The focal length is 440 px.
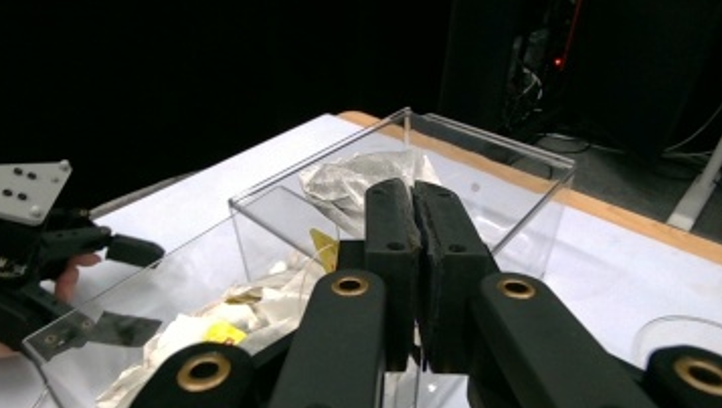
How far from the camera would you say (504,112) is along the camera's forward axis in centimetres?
173.6

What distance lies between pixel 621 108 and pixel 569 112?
34.4 cm

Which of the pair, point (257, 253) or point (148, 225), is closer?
point (257, 253)

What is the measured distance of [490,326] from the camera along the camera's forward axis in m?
0.067

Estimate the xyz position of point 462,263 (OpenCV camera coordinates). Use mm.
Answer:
(18, 11, 78)

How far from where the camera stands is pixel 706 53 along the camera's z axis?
4.156 ft

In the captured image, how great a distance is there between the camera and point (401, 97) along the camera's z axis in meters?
1.602

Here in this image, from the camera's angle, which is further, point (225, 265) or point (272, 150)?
point (272, 150)

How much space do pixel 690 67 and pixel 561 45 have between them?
0.621 meters

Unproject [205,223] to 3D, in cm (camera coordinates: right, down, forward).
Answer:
(-15.6, 1.9, 44.4)

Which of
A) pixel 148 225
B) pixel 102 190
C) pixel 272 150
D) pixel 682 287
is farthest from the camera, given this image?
pixel 102 190

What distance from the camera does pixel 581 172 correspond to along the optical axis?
1.727 meters

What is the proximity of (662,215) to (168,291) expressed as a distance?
1.691m

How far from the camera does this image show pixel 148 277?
25.7 centimetres

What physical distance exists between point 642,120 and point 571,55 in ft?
1.552

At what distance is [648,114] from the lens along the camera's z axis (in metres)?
1.479

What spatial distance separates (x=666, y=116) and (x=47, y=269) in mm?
1677

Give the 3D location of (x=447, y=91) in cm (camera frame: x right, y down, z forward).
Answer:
(29.6, -38.2, 148.7)

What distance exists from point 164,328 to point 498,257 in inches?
8.20

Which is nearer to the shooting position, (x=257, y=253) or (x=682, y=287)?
(x=257, y=253)

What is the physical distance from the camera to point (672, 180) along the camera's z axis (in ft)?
5.433

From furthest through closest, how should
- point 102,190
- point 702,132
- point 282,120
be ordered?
point 702,132 > point 282,120 > point 102,190

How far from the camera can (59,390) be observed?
206 millimetres
